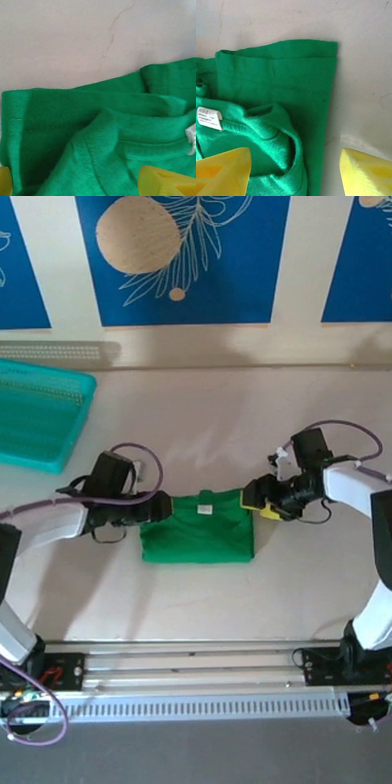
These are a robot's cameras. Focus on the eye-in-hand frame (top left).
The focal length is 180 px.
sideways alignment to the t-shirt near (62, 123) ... 0.7 cm to the left
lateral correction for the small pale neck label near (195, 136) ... right
